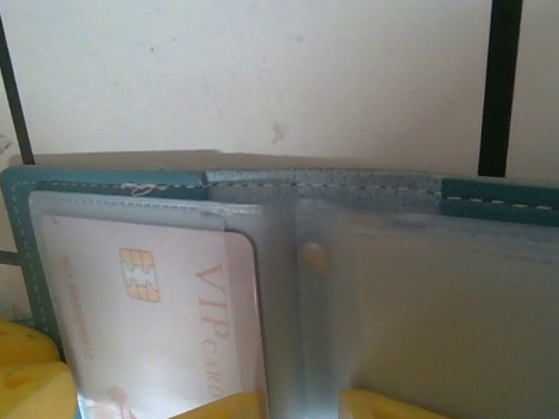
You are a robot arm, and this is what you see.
**Question:** Would pulling the wallet @ (x=503, y=306) to the right bring it closer to the centre of the photo?
**Answer:** no

**Question:** From the camera's view, the wallet @ (x=503, y=306) is not on which side of the white credit card @ (x=156, y=310): right or left?
**Answer:** left

**Question:** To centre the white credit card @ (x=156, y=310) in view, should the wrist camera pan right or left?
**Answer:** left

